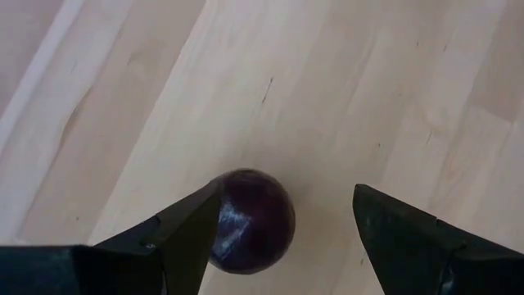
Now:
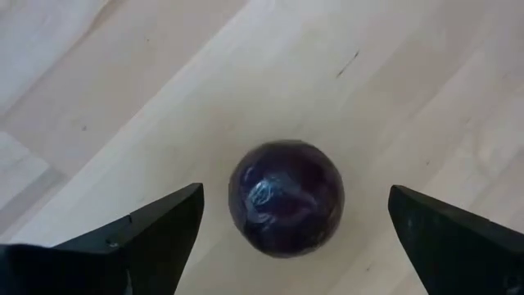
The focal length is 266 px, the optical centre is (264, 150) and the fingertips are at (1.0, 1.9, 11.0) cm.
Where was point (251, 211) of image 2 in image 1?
[217, 240]
